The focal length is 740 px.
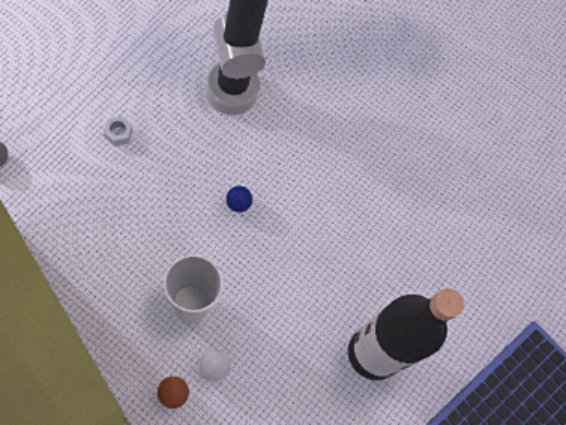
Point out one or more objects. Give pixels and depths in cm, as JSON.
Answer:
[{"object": "ball", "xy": [239, 198], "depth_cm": 107.1}, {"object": "nut", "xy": [117, 123], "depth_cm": 111.6}]

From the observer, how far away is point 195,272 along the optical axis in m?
1.003

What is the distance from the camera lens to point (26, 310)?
684 mm

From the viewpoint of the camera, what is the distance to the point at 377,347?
0.919 meters

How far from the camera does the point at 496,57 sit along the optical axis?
4.148ft

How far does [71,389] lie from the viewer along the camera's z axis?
66.5 centimetres

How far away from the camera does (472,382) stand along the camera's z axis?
3.453ft
